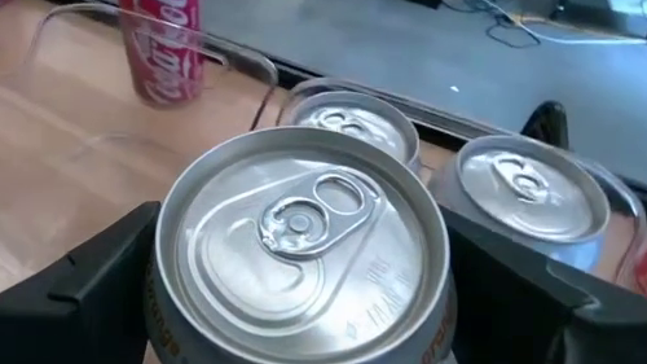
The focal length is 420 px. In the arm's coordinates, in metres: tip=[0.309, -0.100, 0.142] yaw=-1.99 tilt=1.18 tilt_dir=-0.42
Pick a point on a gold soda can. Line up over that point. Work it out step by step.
Gold soda can: at (296, 244)
Going straight down, the gripper lands at: (306, 228)
Error right in the picture: about -0.004 m
Error up in the picture: about -0.019 m
Picture right, in the arm's axes = (cos(yaw), sin(yaw)) = (cos(-1.99), sin(-1.99)) = (-0.407, -0.913)
Picture up, in the arm's axes = (-sin(yaw), cos(yaw)) = (0.913, -0.407)
Move = error right * picture right + error up * picture up = -0.004 * (-0.407, -0.913) + (-0.019) * (0.913, -0.407) = (-0.016, 0.011) m
Goal = tip + move = (0.309, -0.100) + (-0.016, 0.011) = (0.293, -0.089) m
Length of the move = sqrt((-0.016)^2 + 0.011^2) = 0.019 m
Lined up before the move (within 0.02 m)? 0.019 < 0.02, so yes
